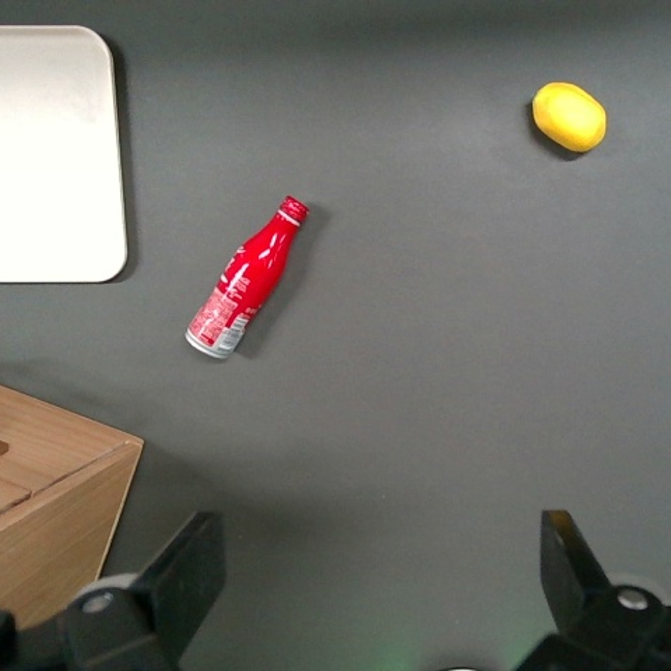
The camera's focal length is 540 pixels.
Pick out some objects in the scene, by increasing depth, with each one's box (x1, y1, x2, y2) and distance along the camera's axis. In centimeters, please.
- yellow lemon: [533, 82, 607, 152]; 52.6 cm
- red bottle: [186, 196, 309, 359]; 55.0 cm

